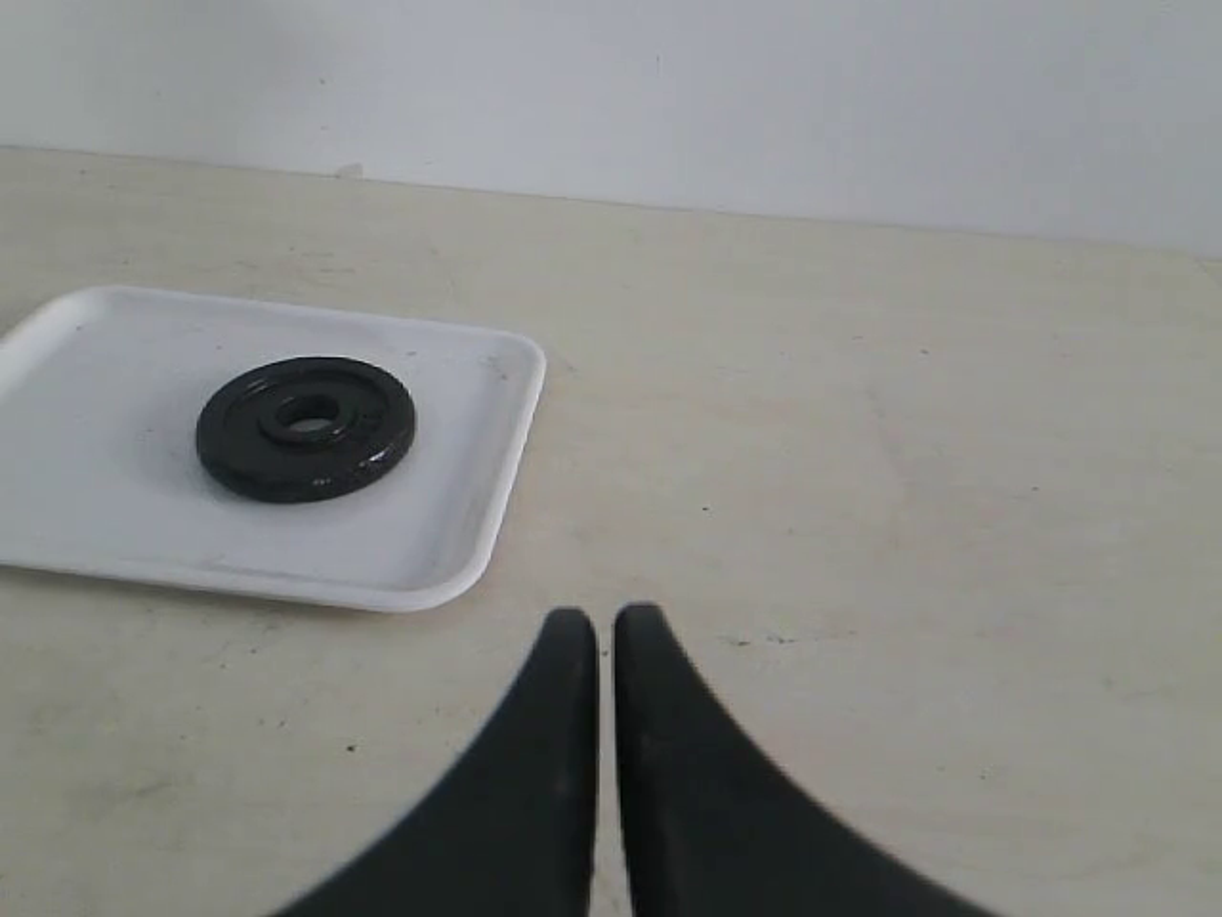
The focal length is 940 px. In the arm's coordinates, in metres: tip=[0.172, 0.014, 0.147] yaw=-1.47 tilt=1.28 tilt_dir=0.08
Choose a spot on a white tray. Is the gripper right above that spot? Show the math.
White tray: pixel (115, 497)
Spot straight below the gripper: below the picture
Error right in the picture ~ -0.184 m
Error up in the picture ~ 0.216 m
Picture right, in the arm's axes = (cos(yaw), sin(yaw)) = (cos(-1.47), sin(-1.47)) = (0.101, -0.995)
Picture up, in the arm's axes = (-sin(yaw), cos(yaw)) = (0.995, 0.101)
Move = error right * picture right + error up * picture up = -0.184 * (0.101, -0.995) + 0.216 * (0.995, 0.101) = (0.196, 0.205) m
Target = tip + move = (0.172, 0.014) + (0.196, 0.205) = (0.368, 0.219) m
Distance to move = sqrt(0.196**2 + 0.205**2) = 0.284 m
Lined up (within 0.02 m)? 0.284 >= 0.02, so no
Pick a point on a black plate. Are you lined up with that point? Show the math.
Black plate: pixel (308, 428)
Spot straight below the gripper: below the picture
Error right in the picture ~ -0.119 m
Error up in the picture ~ 0.264 m
Picture right, in the arm's axes = (cos(yaw), sin(yaw)) = (cos(-1.47), sin(-1.47)) = (0.101, -0.995)
Picture up, in the arm's axes = (-sin(yaw), cos(yaw)) = (0.995, 0.101)
Move = error right * picture right + error up * picture up = -0.119 * (0.101, -0.995) + 0.264 * (0.995, 0.101) = (0.251, 0.145) m
Target = tip + move = (0.172, 0.014) + (0.251, 0.145) = (0.423, 0.159) m
Distance to move = sqrt(0.251**2 + 0.145**2) = 0.290 m
Lined up (within 0.02 m)? 0.290 >= 0.02, so no
